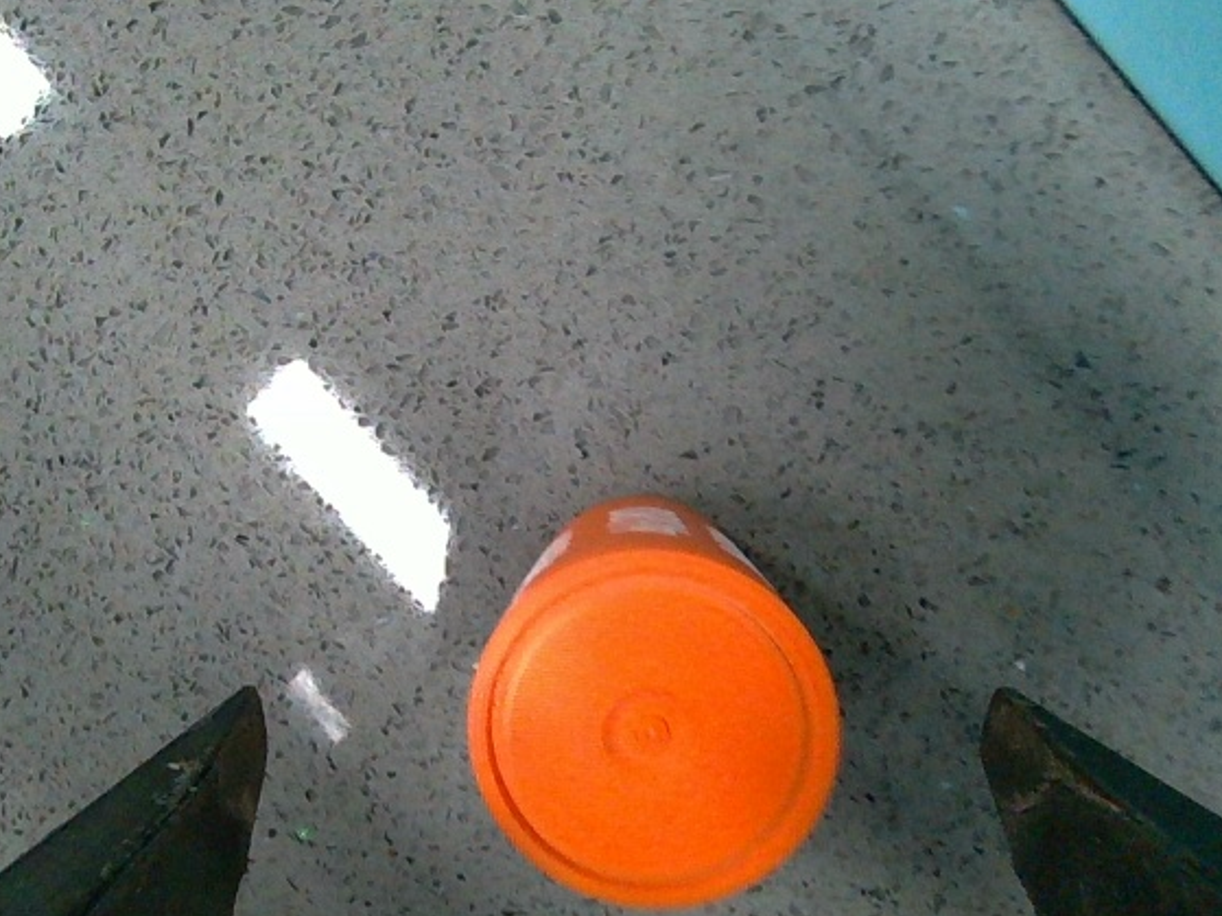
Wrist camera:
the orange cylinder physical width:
4.5cm.
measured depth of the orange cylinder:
10.5cm.
